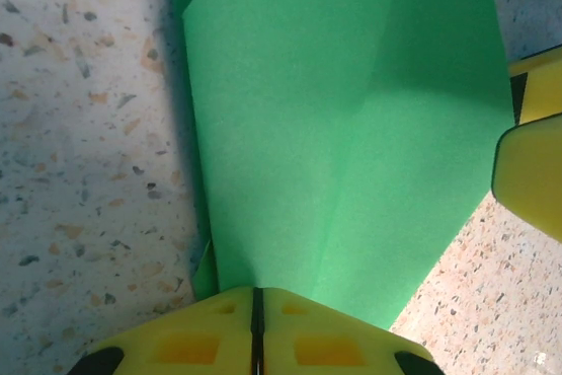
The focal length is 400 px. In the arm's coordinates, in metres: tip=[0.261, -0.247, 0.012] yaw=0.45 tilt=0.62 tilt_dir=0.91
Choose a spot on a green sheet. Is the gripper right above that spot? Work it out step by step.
Green sheet: pixel (346, 60)
Spot straight below the gripper: (251, 300)
Error right in the picture ≈ 0.022 m
Error up in the picture ≈ 0.057 m
Picture right, in the arm's axes = (cos(yaw), sin(yaw)) = (cos(0.45), sin(0.45)) = (0.900, 0.435)
Picture up, in the arm's axes = (-sin(yaw), cos(yaw)) = (-0.435, 0.900)
Move = error right · picture right + error up · picture up = 0.022 · (0.900, 0.435) + 0.057 · (-0.435, 0.900) = (-0.005, 0.061) m
Goal = tip + move = (0.261, -0.247) + (-0.005, 0.061) = (0.256, -0.186) m
Distance to move = √((-0.005)² + 0.061²) = 0.061 m
Lined up (within 0.02 m)? 0.061 ≥ 0.02, so no
